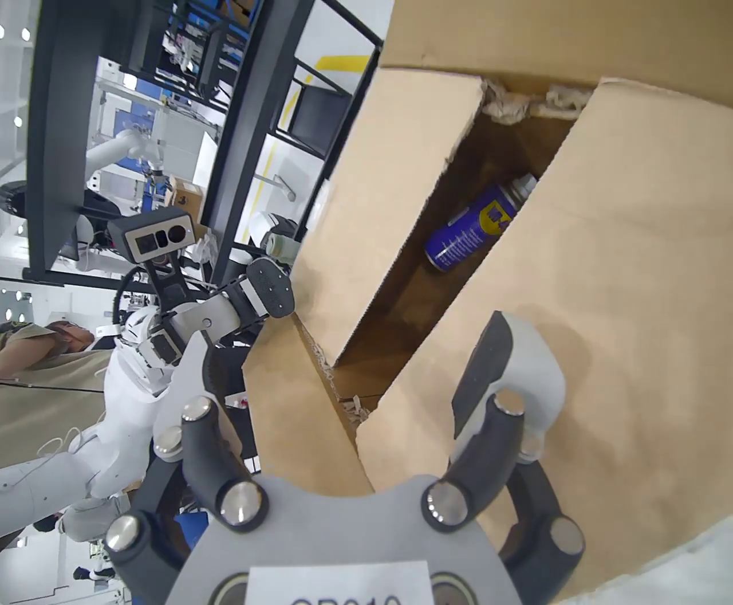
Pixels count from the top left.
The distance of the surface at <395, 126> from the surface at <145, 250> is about 23.7 cm.
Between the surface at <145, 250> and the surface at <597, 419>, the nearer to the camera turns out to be the surface at <597, 419>.
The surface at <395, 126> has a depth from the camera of 18.8 cm.
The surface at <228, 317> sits 27.1 cm from the camera.
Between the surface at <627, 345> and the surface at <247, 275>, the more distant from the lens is the surface at <247, 275>.
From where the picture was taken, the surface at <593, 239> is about 9.7 cm away.
